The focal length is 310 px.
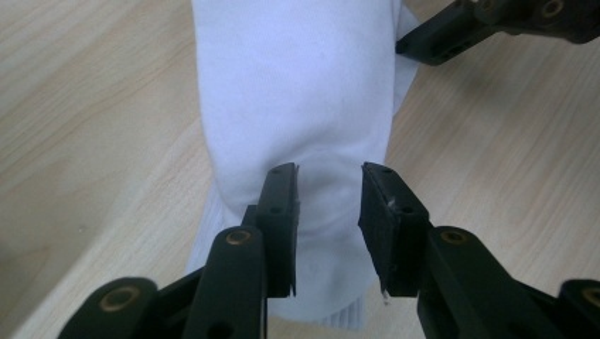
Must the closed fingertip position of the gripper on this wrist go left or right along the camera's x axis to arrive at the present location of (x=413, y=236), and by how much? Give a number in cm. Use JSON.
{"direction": "right", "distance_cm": 1.7}

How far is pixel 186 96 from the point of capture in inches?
5.71

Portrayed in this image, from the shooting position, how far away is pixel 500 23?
109 mm

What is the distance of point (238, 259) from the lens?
0.06m

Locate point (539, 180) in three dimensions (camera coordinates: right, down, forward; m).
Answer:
(0.135, 0.006, 0.172)

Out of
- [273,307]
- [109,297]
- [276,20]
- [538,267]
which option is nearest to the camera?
[109,297]

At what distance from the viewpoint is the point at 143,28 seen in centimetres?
14.7

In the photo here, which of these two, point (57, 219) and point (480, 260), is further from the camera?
point (57, 219)

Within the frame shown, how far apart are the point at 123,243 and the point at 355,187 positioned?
0.331 feet

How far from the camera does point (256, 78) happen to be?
0.10 m

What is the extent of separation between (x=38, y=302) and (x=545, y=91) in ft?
0.91

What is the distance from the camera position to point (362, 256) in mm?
129

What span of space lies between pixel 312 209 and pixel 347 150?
25mm

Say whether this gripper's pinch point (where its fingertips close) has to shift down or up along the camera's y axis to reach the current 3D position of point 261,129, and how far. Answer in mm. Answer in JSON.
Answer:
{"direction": "up", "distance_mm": 20}

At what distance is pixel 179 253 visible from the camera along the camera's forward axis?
0.13 m

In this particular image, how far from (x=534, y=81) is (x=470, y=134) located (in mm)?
59

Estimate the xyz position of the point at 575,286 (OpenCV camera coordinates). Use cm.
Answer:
(5.1, 2.2, 5.6)

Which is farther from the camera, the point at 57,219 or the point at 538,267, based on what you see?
the point at 538,267

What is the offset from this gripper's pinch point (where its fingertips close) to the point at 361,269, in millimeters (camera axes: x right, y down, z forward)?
(16, 34, 15)

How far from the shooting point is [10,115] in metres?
0.13

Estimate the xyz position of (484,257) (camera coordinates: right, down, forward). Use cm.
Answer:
(3.7, 1.8, 6.1)

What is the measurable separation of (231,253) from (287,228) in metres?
0.01

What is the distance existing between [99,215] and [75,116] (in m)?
0.05

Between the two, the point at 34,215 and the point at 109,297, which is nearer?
the point at 109,297

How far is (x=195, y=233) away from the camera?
0.448 ft

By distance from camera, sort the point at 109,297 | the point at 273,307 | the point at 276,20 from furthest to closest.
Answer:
the point at 273,307
the point at 276,20
the point at 109,297

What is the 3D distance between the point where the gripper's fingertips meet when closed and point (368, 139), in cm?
2.6
